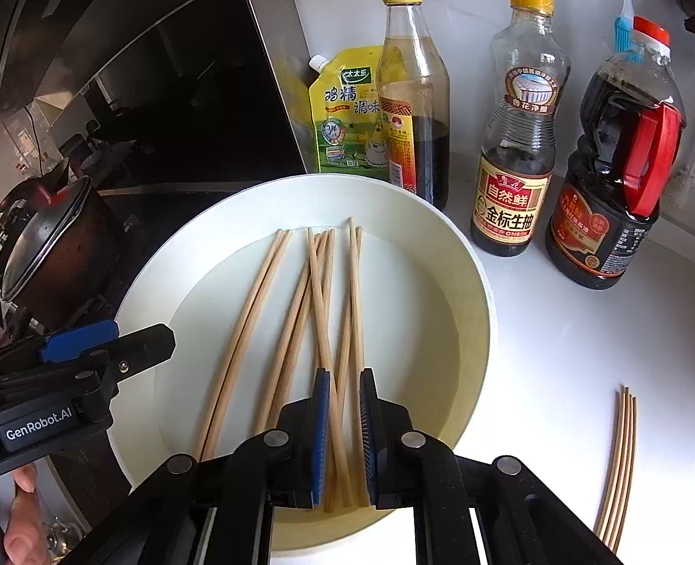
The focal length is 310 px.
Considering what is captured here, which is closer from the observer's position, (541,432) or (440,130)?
(541,432)

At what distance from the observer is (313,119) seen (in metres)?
0.355

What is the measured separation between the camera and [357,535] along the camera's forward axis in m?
0.101

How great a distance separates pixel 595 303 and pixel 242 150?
0.452m

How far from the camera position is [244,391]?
0.697ft

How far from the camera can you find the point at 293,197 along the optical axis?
0.282m

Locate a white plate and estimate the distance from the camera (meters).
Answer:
[481, 318], 0.167 meters

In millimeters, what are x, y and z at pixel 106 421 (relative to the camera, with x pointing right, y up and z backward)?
(-83, -46, -73)

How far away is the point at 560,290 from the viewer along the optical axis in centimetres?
24.4

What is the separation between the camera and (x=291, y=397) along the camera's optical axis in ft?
0.670

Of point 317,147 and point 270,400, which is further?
point 317,147

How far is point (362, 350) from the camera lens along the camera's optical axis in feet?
0.698

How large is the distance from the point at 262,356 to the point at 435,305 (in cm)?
14.0

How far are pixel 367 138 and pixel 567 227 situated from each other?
0.243 metres

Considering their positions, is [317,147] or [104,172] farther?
[104,172]

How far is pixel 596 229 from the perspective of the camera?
0.193 meters

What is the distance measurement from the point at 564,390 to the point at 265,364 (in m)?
0.241

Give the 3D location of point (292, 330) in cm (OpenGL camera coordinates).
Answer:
(-4.3, -3.7, -23.5)
